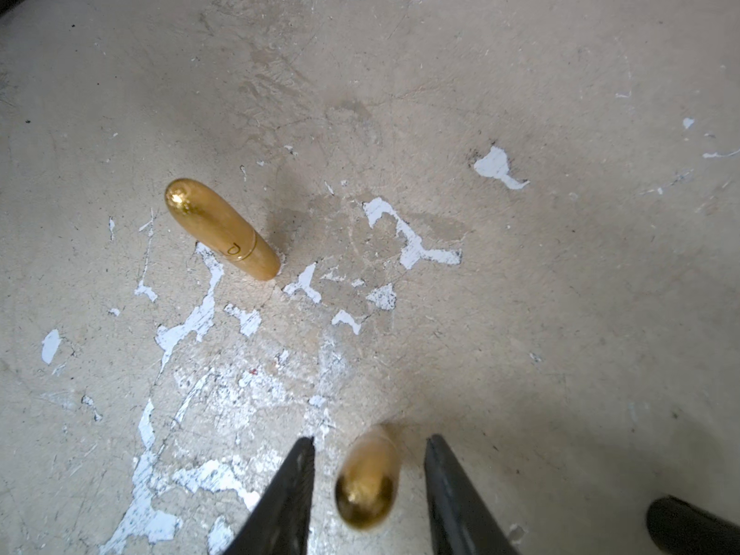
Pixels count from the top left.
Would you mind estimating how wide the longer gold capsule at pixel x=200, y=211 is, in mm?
About 18 mm.
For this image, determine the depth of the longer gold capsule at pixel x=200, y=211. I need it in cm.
It's 11.6 cm away.
